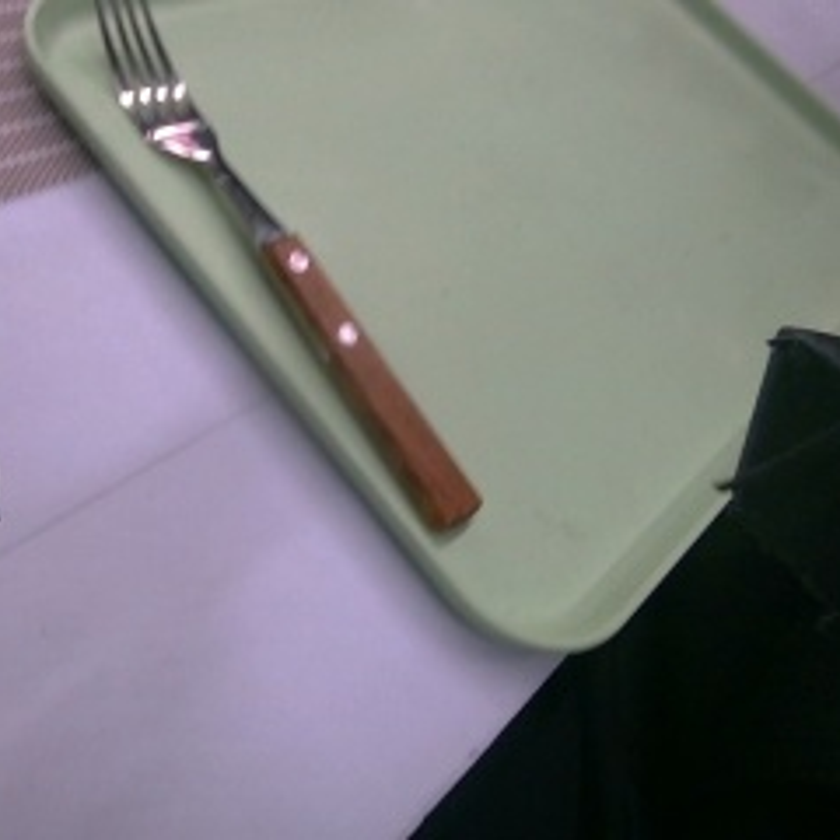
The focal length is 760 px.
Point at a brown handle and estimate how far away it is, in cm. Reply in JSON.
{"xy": [449, 498], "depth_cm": 20.7}
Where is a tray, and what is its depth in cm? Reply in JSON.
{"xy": [582, 201], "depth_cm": 30.8}
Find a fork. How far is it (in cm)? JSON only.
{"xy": [155, 96], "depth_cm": 25.6}
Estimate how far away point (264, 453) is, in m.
0.208
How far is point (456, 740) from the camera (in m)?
0.186
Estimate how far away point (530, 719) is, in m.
0.196
